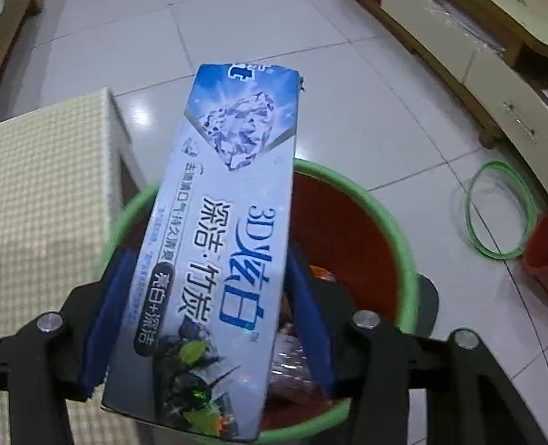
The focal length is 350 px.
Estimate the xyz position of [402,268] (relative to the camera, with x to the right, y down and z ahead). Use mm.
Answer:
(98, 37, 257)

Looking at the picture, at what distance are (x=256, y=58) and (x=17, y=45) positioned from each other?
122.7 centimetres

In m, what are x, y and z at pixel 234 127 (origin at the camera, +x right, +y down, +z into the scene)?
(-0.015, -0.036, 0.129)

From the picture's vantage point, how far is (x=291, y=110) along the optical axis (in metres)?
0.133

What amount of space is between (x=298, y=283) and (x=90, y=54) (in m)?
1.436

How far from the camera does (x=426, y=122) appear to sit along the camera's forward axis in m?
0.966

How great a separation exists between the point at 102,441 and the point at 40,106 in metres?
1.199

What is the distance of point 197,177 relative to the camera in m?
0.120

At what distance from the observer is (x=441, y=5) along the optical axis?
86.0 cm

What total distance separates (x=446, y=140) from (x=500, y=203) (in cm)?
24.6

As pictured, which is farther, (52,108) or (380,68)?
(380,68)

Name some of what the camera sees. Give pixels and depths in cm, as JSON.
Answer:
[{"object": "bin", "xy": [389, 229], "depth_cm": 27.3}]

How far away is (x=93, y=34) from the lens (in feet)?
4.005

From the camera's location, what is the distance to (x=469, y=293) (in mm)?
726

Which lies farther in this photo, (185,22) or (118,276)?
(185,22)

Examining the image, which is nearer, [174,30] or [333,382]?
[333,382]

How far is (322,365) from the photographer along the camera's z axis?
0.079 m

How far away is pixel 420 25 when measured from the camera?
0.977m
